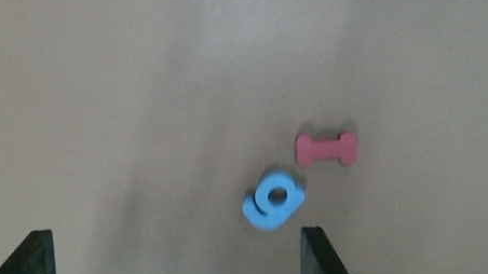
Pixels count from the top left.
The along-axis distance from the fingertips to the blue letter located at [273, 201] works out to 3 in.
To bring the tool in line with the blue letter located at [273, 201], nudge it right.
